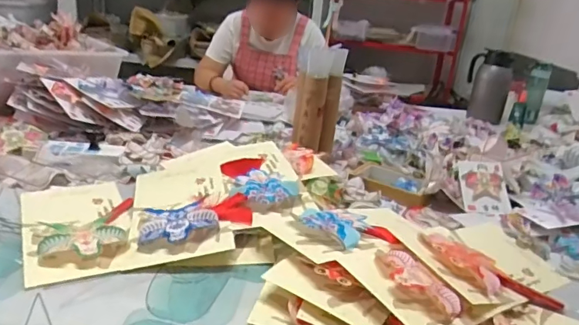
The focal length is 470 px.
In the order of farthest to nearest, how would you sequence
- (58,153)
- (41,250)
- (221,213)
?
(58,153) → (221,213) → (41,250)

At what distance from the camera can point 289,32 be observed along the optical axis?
6.539ft

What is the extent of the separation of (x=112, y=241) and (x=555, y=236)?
2.768 feet

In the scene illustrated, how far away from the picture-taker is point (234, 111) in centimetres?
145.0

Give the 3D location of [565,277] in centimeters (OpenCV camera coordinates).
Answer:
(48.5, 20.3, 82.1)

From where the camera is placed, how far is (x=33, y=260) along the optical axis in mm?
711

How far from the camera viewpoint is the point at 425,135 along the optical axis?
1.418 metres

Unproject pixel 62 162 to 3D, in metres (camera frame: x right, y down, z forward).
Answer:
(-0.496, -0.001, 1.021)

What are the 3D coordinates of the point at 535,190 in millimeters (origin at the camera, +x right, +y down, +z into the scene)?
(615, 71, 1170)

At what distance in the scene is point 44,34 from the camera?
1690mm

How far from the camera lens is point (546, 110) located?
2108mm

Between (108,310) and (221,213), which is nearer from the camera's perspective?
(108,310)

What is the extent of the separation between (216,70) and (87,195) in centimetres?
120.6

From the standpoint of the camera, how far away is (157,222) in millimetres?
799

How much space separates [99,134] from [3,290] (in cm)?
62.4

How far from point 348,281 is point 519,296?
300 mm

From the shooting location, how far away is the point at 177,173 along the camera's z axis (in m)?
1.001

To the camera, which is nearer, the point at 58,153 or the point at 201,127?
the point at 58,153

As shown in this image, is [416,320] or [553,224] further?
[553,224]

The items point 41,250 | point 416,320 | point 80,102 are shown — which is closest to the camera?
point 416,320

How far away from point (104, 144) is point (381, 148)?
29.51 inches

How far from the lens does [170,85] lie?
5.215 ft

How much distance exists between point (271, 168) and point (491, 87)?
1274 millimetres
